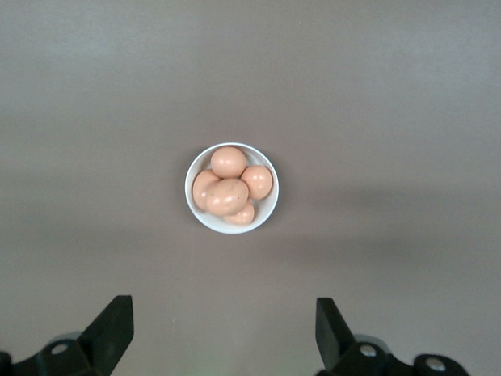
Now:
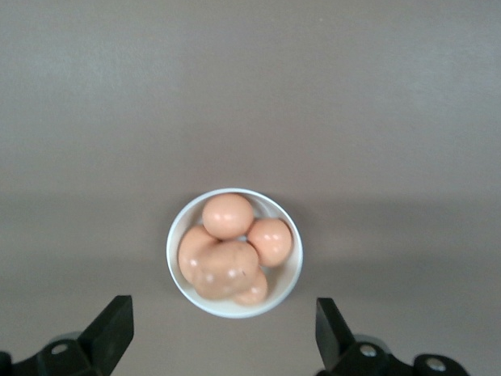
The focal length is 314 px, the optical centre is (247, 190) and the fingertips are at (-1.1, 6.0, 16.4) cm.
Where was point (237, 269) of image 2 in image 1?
[234, 196]
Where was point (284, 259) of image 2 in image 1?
[266, 195]
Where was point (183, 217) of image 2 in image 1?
[196, 163]
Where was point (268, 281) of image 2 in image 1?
[255, 210]
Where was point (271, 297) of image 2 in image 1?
[256, 221]
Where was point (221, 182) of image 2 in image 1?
[224, 139]
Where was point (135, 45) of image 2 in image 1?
[163, 36]
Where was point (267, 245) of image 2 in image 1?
[255, 183]
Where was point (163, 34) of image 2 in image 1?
[184, 28]
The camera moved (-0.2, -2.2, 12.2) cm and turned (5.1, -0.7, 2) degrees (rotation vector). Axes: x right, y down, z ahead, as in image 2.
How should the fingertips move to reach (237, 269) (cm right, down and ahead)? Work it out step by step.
Match in image 1: (234, 196)
Lens distortion: small
Corrected for the turn = (234, 196) rotated by (-5.1, 0.7, -2) degrees = (238, 224)
Parallax in y = 224 - 269 = -45 px
Pixels from centre = 224 - 190 = 34 px
Depth = (focal length * move down - pixels from centre * move ahead) / parallax = (314 * (-2.2) - 34 * 12.2) / (-45) = (-690.8 - 414.8) / (-45) = -1105.6 / (-45) = 24.6 cm
Right of the camera = (x - centre x) * depth / focal length = (237 - 247) * 24.6 / 314 = -0.8 cm
Down from the camera = (y - centre y) * depth / focal length = (269 - 190) * 24.6 / 314 = 6.2 cm
From the fingertips = (right, down, depth) - fingertips = (-0.8, 6.2, 24.6) - (-1.1, 6.0, 16.4) = (0.3, 0.2, 8.2) cm
Between the fingers? no
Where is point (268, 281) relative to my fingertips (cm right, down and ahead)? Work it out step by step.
Match in image 1: (255, 210)
Lens distortion: small
Corrected for the turn = (255, 210) rotated by (-5.1, 0.7, -2) degrees = (260, 238)
Parallax in y = 238 - 281 = -43 px
Pixels from centre = 238 - 190 = 48 px
Depth = (focal length * move down - pixels from centre * move ahead) / parallax = (314 * (-2.2) - 48 * 12.2) / (-43) = (-690.8 - 585.6) / (-43) = -1276.4 / (-43) = 29.7 cm
Right of the camera = (x - centre x) * depth / focal length = (268 - 247) * 29.7 / 314 = 2.0 cm
Down from the camera = (y - centre y) * depth / focal length = (281 - 190) * 29.7 / 314 = 8.6 cm
From the fingertips = (right, down, depth) - fingertips = (2.0, 8.6, 29.7) - (-1.1, 6.0, 16.4) = (3.1, 2.6, 13.3) cm
Between the fingers? no
